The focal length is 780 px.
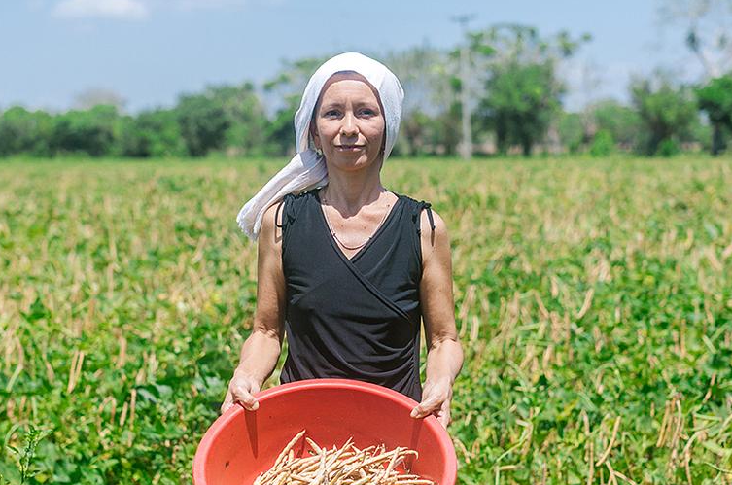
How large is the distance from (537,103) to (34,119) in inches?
1364

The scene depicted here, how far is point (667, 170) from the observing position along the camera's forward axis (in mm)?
14196

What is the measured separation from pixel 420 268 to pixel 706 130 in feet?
201

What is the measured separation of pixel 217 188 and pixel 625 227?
690 centimetres

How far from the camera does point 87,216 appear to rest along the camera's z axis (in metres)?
8.34

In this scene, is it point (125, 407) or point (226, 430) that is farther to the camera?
point (125, 407)

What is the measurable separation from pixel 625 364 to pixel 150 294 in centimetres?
293

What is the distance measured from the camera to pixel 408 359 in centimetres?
202

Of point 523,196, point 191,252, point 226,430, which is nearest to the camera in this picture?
point 226,430

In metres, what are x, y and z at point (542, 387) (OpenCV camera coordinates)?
(0.68, 0.56, 2.99)

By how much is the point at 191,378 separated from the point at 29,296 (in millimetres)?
1984

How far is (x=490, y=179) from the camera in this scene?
1257cm

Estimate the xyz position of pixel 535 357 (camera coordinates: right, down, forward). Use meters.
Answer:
(0.76, 0.51, 3.48)

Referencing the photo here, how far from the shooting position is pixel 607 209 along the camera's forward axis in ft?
27.0

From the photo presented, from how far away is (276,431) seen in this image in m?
1.84

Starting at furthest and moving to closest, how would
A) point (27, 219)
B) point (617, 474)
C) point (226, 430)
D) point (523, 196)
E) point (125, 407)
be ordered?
1. point (523, 196)
2. point (27, 219)
3. point (125, 407)
4. point (617, 474)
5. point (226, 430)

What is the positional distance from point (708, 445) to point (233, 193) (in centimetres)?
885

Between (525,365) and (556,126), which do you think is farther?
(556,126)

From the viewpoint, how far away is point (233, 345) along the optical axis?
3482mm

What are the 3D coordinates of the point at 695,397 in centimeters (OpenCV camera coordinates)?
(122, 57, 288)

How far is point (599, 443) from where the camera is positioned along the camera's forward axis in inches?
101

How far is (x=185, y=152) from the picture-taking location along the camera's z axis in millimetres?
55205
